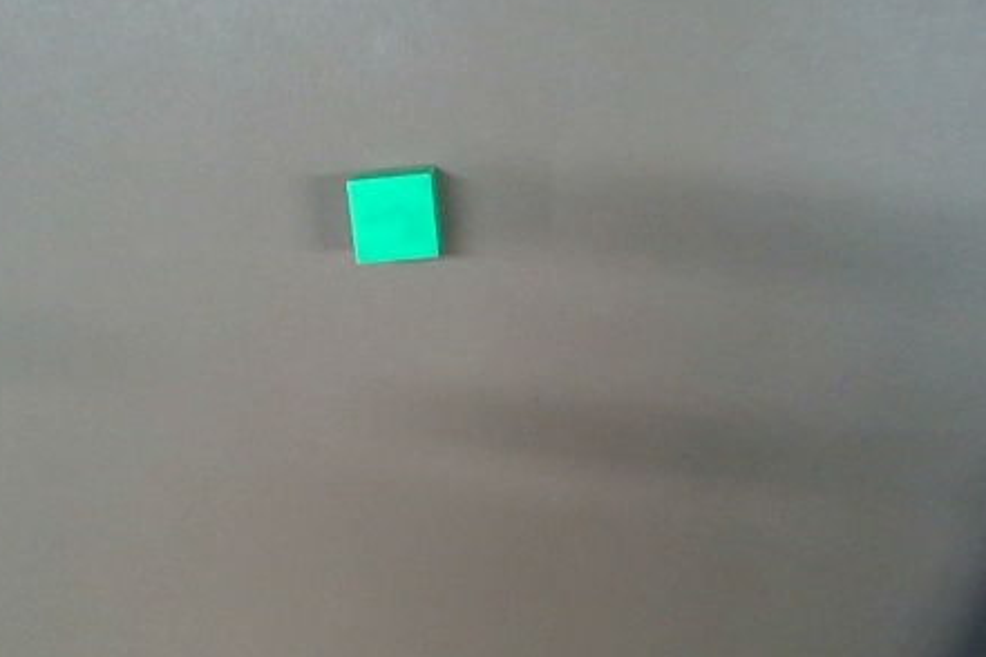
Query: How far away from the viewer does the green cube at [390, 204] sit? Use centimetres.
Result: 35.4 centimetres
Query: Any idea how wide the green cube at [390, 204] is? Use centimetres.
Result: 3.6 centimetres
